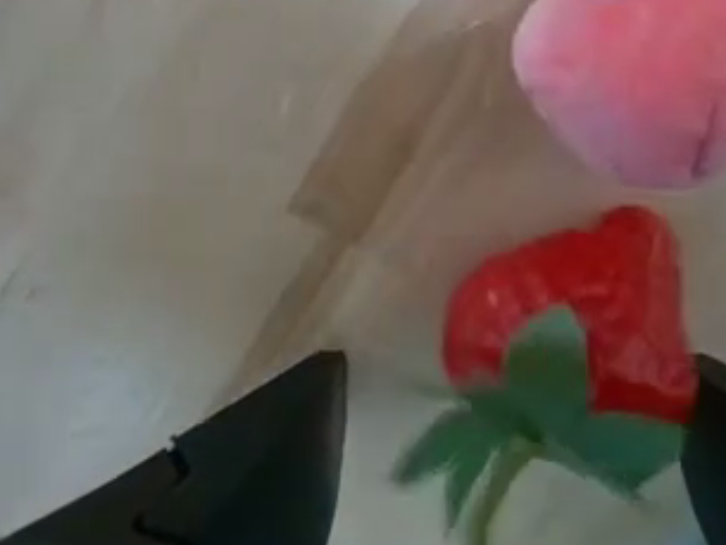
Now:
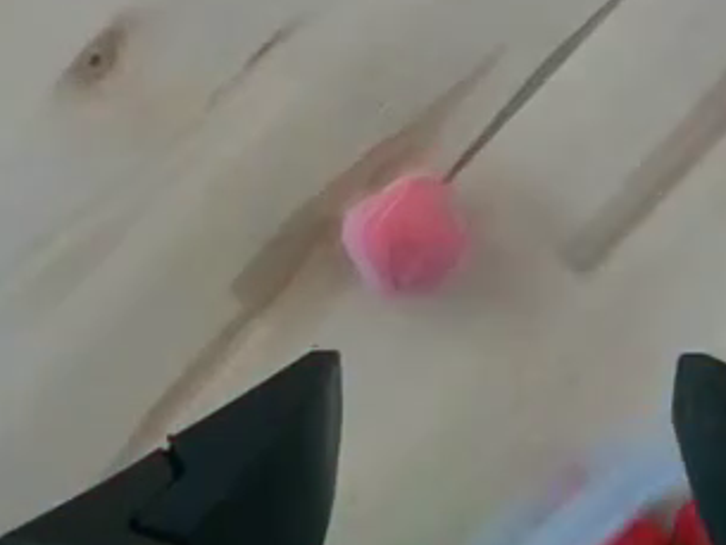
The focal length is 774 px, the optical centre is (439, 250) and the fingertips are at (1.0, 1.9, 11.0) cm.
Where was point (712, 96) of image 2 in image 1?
out of view
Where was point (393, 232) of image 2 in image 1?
[674, 45]
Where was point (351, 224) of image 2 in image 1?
[531, 36]
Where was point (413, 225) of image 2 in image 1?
[716, 29]
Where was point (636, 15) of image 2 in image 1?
out of view
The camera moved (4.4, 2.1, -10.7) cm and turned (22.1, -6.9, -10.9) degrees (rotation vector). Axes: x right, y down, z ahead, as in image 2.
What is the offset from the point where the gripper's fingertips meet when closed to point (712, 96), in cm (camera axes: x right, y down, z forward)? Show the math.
In image 1: out of view, so can't triangulate
Estimated depth ≈ 20.6 cm
Right of the camera = (x - centre x) · depth / focal length = (712 - 439) · 20.6 / 774 = 7.3 cm
Down from the camera = (y - centre y) · depth / focal length = (96 - 250) · 20.6 / 774 = -4.1 cm
Offset = (right, down, depth) - fingertips = (7.3, -4.1, 20.6) - (1.0, 1.9, 11.0) = (6.3, -6.0, 9.6) cm
Would the fingertips close on that exact spot? no
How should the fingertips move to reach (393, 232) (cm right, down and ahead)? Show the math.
In image 1: (674, 45)
Lens distortion: small
With the camera's turn undone = (674, 45) rotated by (-22.1, 6.9, 10.9) degrees = (783, 404)
Parallax in x = 783 - 393 = 390 px
Pixels from centre = 783 - 439 = 344 px
Depth = (focal length · move right - pixels from centre · move ahead) / parallax = (774 · 4.4 - 344 · (-10.7)) / 390 = (3405.6 - (-3680.8)) / 390 = 7086.4 / 390 = 18.2 cm
Right of the camera = (x - centre x) · depth / focal length = (393 - 439) · 18.2 / 774 = -1.1 cm
Down from the camera = (y - centre y) · depth / focal length = (232 - 250) · 18.2 / 774 = -0.4 cm
Offset = (right, down, depth) - fingertips = (-1.1, -0.4, 18.2) - (1.0, 1.9, 11.0) = (-2.1, -2.3, 7.2) cm
Would the fingertips close on that exact spot? no
